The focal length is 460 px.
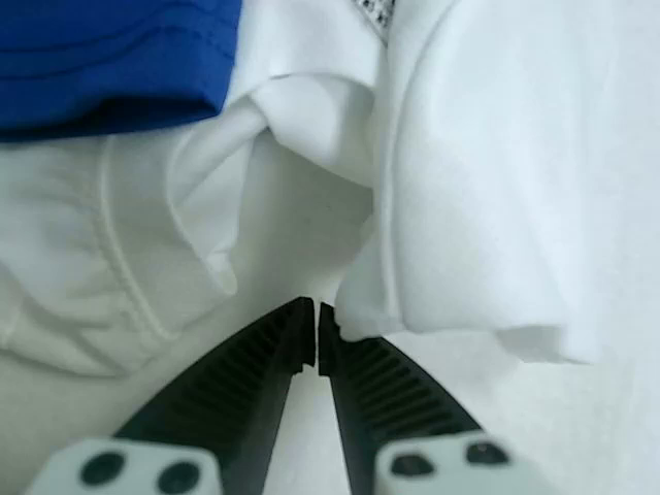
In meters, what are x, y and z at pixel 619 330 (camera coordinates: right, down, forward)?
(0.086, 0.025, 0.143)

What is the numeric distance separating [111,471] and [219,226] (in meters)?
0.08

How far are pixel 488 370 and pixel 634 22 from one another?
12.5cm

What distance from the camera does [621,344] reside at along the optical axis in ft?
0.47

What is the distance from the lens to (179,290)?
131 mm

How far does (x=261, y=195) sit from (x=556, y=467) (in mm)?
119

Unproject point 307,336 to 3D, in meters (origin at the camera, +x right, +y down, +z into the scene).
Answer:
(-0.009, 0.023, 0.122)

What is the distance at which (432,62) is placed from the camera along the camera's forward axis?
10.1 centimetres

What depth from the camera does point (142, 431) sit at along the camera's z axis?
8.1cm

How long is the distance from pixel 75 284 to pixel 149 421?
6.2 cm

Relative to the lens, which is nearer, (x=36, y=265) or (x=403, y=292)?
(x=403, y=292)

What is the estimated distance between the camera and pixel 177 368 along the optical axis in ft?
0.44

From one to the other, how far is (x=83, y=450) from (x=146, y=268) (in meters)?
0.06

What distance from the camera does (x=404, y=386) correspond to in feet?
0.31

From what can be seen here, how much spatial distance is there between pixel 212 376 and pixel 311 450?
5.2 centimetres

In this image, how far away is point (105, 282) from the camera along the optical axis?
129mm

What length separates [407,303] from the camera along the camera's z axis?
97 mm

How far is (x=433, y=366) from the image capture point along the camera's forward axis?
0.457 ft

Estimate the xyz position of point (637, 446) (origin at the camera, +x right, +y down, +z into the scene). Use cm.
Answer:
(9.0, 6.0, 14.0)

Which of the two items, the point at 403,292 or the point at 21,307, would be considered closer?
the point at 403,292
